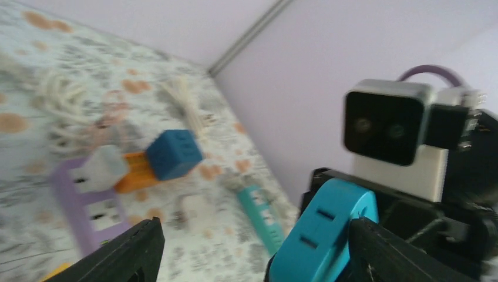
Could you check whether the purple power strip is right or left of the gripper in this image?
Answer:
left
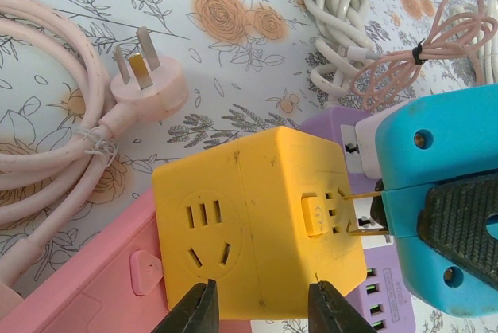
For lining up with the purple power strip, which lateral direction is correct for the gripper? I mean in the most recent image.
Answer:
right
